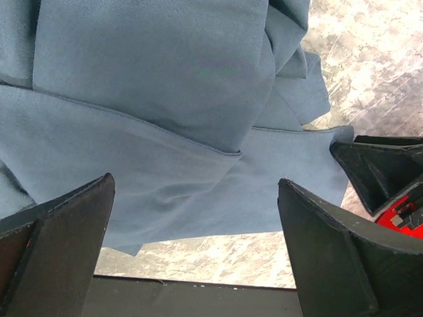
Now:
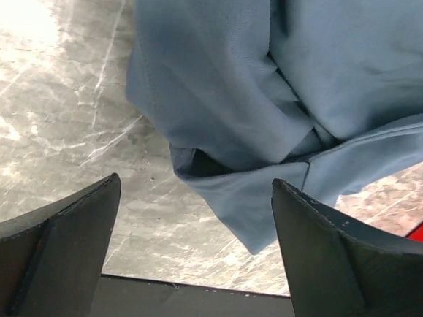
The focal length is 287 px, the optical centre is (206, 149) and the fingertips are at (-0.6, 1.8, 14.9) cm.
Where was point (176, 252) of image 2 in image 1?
[159, 247]
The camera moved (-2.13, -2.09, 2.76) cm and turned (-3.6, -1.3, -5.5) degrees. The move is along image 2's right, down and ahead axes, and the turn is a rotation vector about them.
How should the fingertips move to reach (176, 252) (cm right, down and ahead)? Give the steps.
Same point in image 1: (159, 247)
Lens distortion: small
Corrected for the turn = (159, 247) rotated by (3.6, 1.3, 5.5) degrees = (158, 222)
Disparity in y = 222 − 252 = -30 px
Pixels from centre = 222 − 149 = 73 px
Depth = (focal length × move down − pixels from centre × move ahead) / disparity = (287 × (-2.09) − 73 × 2.76) / (-30) = (-599.83 − 201.48) / (-30) = -801.31 / (-30) = 26.7 cm
Right of the camera = (x − centre x) × depth / focal length = (176 − 206) × 26.7 / 287 = -2.8 cm
Down from the camera = (y − centre y) × depth / focal length = (252 − 149) × 26.7 / 287 = 9.6 cm
From the fingertips = (right, down, depth) − fingertips = (-2.8, 9.6, 26.7) − (-0.6, 1.8, 14.9) = (-2.2, 7.8, 11.8) cm
If I closed now, would that point be between the fingertips? no
